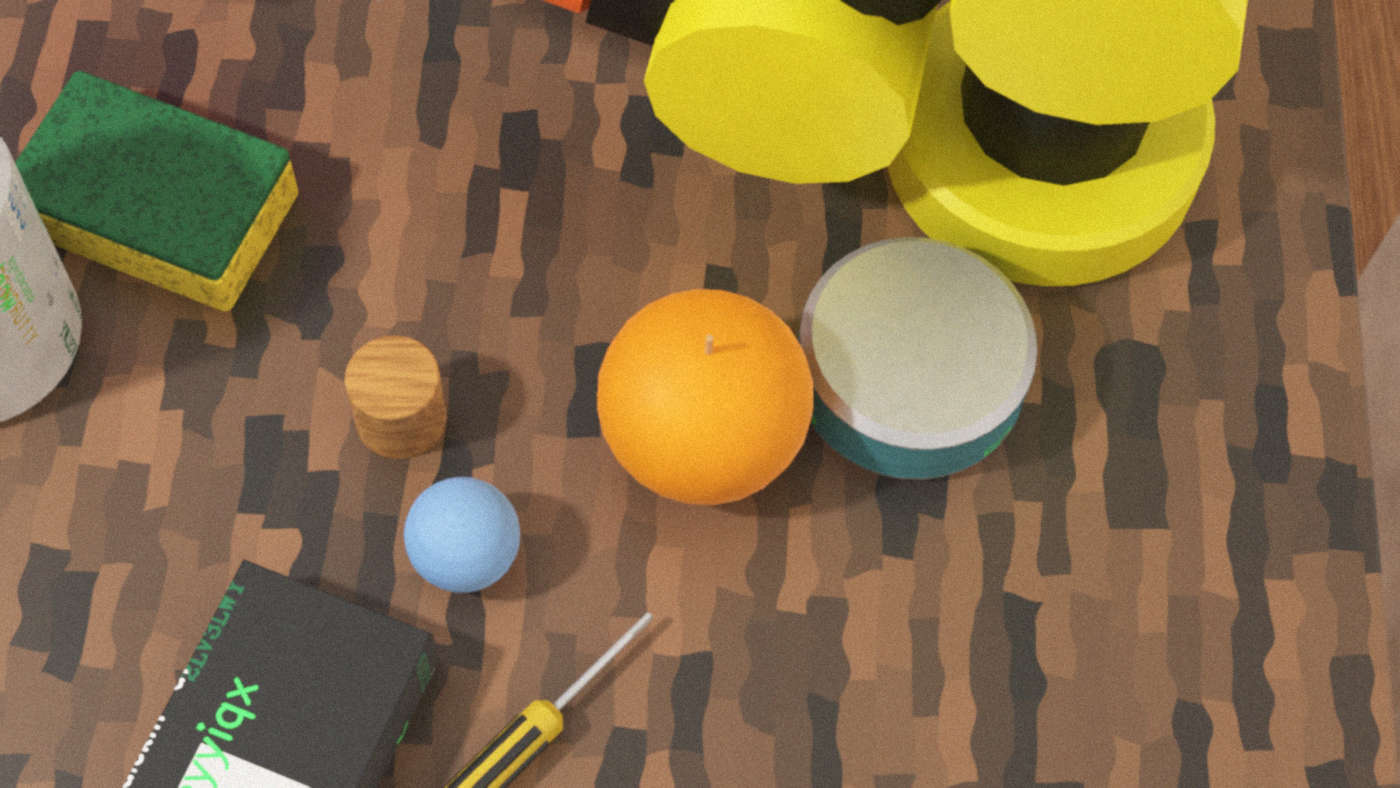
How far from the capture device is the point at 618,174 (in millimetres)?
848

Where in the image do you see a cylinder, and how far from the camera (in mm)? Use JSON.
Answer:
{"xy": [396, 396], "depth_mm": 765}

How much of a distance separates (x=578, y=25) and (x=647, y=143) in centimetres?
6.2

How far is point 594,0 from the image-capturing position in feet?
2.481

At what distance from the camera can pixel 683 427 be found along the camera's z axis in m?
0.734

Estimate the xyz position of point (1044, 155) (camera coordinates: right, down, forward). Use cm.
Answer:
(12.5, -8.6, 79.6)

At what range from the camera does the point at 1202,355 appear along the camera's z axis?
82.1cm

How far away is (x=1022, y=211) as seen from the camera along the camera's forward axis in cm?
80.5

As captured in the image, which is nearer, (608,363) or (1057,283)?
(608,363)

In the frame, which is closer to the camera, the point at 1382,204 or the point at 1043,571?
the point at 1043,571

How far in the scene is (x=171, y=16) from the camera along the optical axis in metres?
0.873

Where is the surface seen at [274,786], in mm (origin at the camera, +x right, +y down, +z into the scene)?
(-138, 127, 710)

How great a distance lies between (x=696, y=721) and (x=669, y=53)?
22.8 centimetres

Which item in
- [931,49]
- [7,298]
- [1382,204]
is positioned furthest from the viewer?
[1382,204]

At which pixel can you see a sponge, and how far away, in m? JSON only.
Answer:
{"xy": [156, 189], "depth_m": 0.803}

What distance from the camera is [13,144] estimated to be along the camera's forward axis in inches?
33.27

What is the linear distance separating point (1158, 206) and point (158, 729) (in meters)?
0.399

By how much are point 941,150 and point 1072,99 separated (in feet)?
0.289

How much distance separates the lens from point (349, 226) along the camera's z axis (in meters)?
0.834
